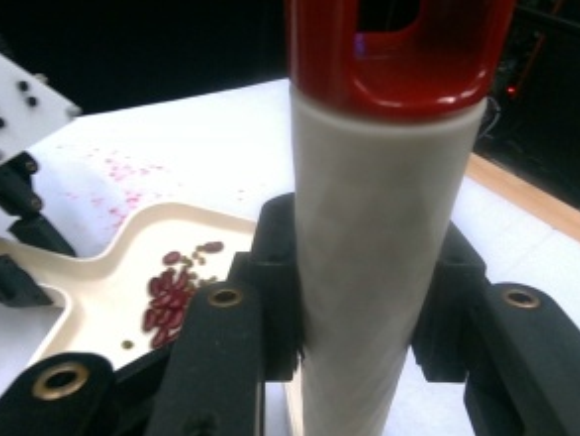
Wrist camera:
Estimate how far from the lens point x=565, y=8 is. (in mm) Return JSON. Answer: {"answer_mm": 1552}
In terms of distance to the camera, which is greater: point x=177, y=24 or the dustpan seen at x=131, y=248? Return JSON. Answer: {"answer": "point x=177, y=24"}
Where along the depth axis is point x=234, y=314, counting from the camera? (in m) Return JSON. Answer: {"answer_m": 0.068}
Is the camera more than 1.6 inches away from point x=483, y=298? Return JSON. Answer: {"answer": true}
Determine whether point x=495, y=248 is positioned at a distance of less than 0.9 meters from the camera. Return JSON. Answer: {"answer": true}
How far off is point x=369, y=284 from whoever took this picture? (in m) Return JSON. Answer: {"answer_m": 0.068}
